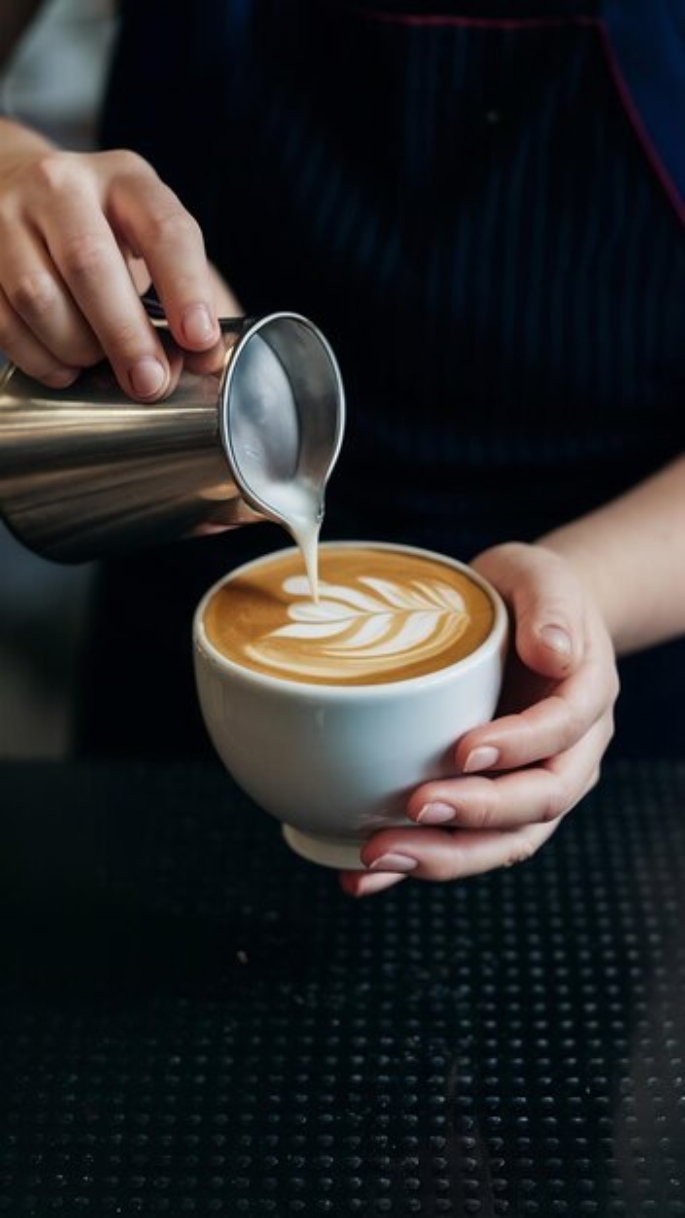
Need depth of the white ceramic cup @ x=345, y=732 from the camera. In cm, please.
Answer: 70.2 cm
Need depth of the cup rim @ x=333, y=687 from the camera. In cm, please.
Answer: 70.2 cm
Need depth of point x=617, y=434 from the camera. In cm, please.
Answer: 99.7 cm
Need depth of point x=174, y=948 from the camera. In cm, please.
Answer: 77.8 cm
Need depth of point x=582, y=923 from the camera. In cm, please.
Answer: 79.0 cm
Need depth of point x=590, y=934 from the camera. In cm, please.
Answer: 78.3 cm
